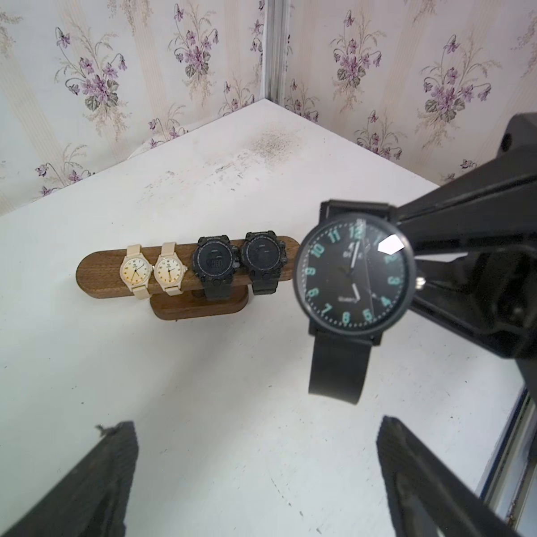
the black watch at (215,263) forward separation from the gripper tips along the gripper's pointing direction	232 mm
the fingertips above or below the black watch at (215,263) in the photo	below
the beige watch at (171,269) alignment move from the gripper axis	left 97 mm and down 65 mm
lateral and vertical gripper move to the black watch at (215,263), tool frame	left 48 mm and down 60 mm
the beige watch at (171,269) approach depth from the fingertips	229 mm
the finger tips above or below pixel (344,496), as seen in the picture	above
